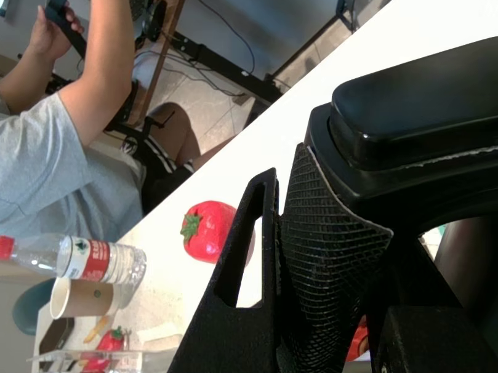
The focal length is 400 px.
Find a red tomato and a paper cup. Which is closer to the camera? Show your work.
Red tomato: at (208, 218), depth ≈ 45.4 cm
Paper cup: at (82, 298), depth ≈ 64.9 cm
Compare the depths: 45.4 < 64.9
Answer: red tomato
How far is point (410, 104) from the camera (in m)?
0.080
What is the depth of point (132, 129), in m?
1.132
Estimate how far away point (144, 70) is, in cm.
107.6
